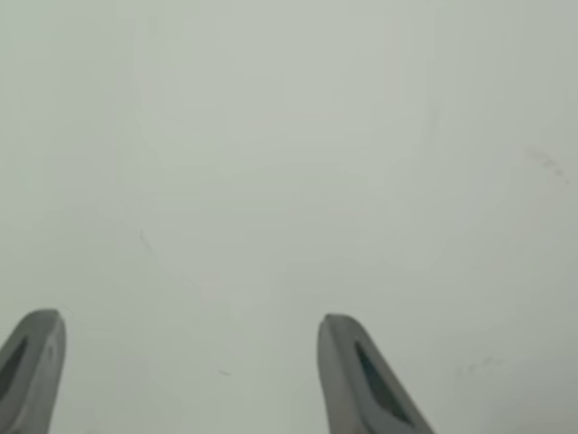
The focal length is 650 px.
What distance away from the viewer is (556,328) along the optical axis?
2.340ft

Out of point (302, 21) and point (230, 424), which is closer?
point (302, 21)

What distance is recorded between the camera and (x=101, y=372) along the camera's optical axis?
802mm

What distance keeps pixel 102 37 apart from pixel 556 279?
1.748 feet

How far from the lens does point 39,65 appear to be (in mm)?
701

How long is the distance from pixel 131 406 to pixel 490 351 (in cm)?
44.3

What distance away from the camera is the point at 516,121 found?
66.0 centimetres

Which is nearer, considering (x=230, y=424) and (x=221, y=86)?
(x=221, y=86)

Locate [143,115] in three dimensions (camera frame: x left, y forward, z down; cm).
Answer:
(15.9, 70.2, -11.0)

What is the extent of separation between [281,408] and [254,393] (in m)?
0.04

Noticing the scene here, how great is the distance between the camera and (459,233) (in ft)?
2.29

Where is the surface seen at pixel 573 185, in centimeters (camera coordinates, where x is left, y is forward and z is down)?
(-27.1, 67.0, -2.8)

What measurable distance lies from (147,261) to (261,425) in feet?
0.83

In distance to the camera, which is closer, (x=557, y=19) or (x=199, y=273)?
(x=557, y=19)

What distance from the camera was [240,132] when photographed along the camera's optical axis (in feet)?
2.28

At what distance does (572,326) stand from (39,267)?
1.999 feet

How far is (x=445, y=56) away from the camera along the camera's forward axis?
0.65m

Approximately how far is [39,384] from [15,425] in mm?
11

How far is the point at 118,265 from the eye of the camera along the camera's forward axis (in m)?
0.76

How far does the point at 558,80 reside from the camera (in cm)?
64.5

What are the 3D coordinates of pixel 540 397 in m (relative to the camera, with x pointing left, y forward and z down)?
(-0.276, 0.738, 0.201)
